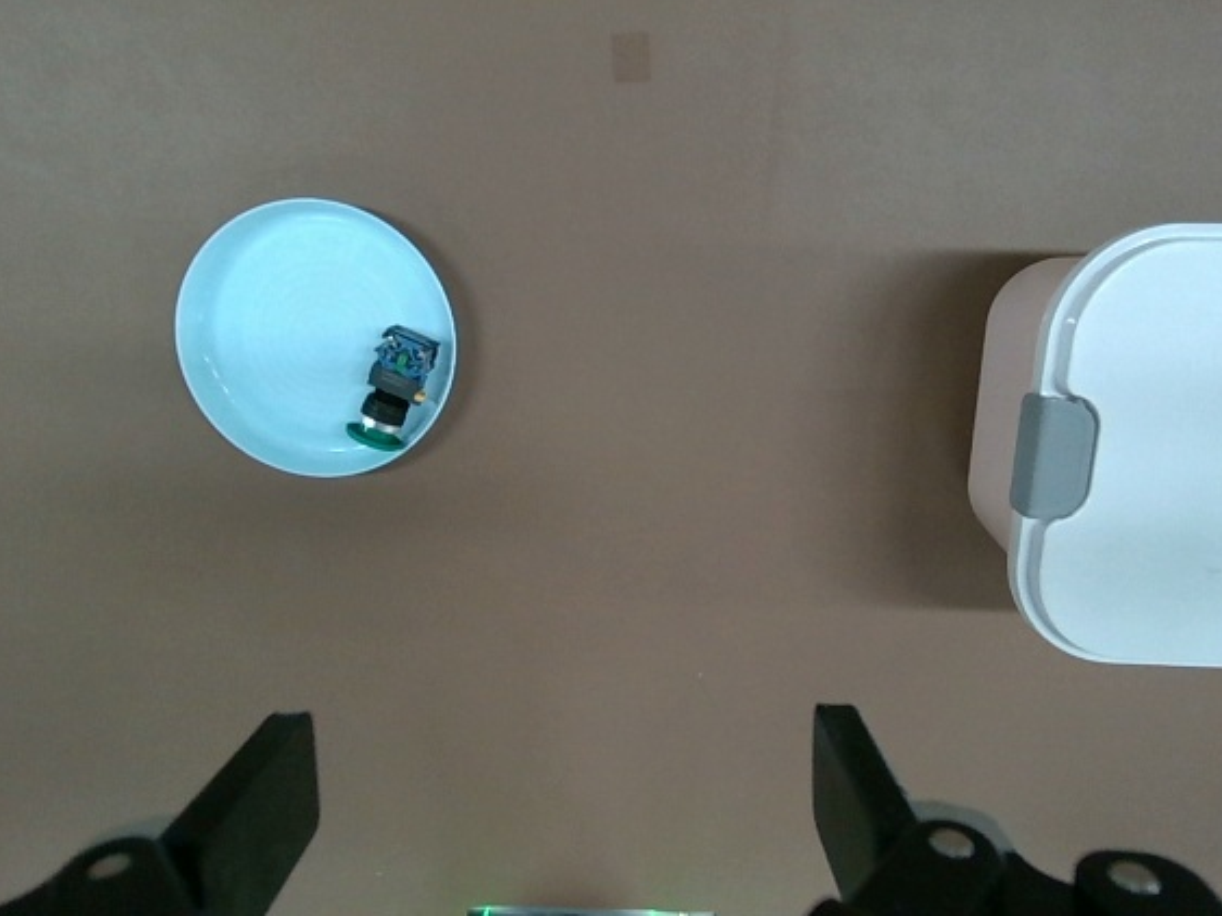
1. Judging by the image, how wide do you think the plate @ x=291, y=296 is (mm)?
approximately 184 millimeters
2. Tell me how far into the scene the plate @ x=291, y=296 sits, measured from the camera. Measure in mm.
approximately 563 millimeters
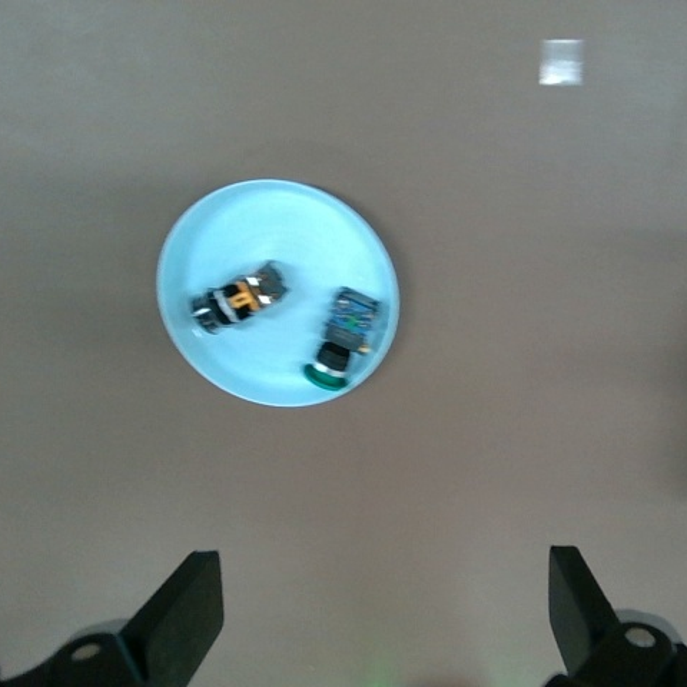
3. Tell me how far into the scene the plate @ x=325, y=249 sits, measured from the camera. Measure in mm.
approximately 438 millimeters
